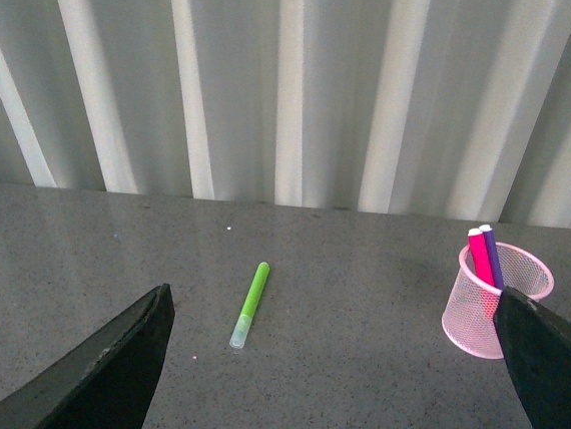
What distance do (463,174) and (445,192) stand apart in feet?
0.165

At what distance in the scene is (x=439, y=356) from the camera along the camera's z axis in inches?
16.65

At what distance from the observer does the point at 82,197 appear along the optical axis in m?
0.696

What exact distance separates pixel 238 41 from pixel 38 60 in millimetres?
314

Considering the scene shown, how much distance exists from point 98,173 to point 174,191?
14.0cm

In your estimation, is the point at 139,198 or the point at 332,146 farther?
the point at 139,198

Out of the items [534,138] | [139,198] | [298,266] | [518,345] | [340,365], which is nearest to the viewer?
[518,345]

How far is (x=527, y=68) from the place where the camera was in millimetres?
528

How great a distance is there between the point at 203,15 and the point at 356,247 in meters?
0.386

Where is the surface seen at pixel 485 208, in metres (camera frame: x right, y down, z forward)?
(0.336, -0.009, 0.662)

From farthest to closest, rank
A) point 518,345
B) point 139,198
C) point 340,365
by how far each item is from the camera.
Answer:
point 139,198
point 340,365
point 518,345

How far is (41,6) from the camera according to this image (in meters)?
0.585

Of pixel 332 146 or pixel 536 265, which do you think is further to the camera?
pixel 332 146

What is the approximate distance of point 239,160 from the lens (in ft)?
2.245

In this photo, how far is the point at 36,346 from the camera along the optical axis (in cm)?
42.2

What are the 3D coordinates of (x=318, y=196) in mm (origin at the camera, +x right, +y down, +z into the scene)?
(56, -30, 683)

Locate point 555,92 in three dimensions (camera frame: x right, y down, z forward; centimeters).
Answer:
(40.0, -18.0, 58.0)

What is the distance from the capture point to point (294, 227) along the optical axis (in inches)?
25.01

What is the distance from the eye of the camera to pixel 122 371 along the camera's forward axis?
2.99 inches

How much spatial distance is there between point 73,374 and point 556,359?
0.090m

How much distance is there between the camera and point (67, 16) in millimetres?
552

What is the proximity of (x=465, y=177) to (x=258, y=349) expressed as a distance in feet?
1.481
